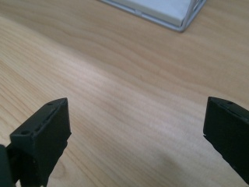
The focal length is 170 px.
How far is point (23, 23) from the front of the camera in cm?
19.7

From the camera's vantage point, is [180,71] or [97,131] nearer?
[97,131]

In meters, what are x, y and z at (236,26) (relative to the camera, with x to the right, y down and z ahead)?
(0.135, -0.081, 0.206)

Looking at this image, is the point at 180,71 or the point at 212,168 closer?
the point at 212,168

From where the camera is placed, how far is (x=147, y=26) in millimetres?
200

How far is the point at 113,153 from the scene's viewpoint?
12.5cm

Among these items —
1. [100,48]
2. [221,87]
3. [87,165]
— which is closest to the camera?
[87,165]

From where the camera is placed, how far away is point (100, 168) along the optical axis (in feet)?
0.39

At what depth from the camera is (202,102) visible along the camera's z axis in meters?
0.15

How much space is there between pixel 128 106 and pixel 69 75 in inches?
2.52

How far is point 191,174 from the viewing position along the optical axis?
0.12 m

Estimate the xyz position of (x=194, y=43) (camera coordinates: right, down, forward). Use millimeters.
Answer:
(77, -56, 188)

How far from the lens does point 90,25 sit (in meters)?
0.20

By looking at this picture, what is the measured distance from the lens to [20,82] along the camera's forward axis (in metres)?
0.15

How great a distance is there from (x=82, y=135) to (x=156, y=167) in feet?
0.20

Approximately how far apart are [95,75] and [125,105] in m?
0.04

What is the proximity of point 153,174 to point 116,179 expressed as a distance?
0.03m
